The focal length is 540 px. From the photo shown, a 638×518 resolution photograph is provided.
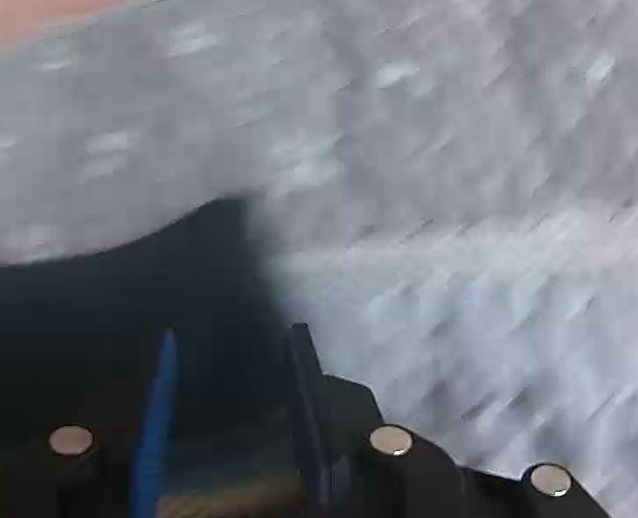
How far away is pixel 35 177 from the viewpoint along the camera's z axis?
220 millimetres

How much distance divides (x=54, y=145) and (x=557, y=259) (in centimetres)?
21.8

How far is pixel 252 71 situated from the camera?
0.216 metres

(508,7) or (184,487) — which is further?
(508,7)

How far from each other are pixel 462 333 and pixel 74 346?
135 millimetres

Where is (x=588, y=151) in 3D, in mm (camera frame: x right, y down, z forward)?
(102, -37, 179)

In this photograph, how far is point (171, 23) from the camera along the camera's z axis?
0.774 ft

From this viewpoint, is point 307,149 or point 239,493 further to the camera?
point 307,149

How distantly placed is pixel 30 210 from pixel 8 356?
70 mm

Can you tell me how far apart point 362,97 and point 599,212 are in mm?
100

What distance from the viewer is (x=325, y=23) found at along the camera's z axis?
0.718ft

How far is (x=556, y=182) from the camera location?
7.00 inches

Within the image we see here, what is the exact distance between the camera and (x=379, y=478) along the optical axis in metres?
0.081

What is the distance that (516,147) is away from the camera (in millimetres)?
185

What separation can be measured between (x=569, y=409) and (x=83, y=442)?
0.142 meters

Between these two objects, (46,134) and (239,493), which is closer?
(239,493)

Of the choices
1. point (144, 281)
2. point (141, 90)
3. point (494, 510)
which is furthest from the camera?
point (141, 90)

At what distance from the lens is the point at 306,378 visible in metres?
0.104

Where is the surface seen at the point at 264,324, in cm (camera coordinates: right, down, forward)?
(-1.8, 2.1, 17.4)

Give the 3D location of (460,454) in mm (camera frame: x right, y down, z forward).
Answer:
(45, 61, 155)

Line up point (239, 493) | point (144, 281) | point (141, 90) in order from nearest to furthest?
1. point (239, 493)
2. point (144, 281)
3. point (141, 90)

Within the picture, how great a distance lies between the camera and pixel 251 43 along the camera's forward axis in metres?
0.221

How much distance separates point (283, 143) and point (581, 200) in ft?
0.375
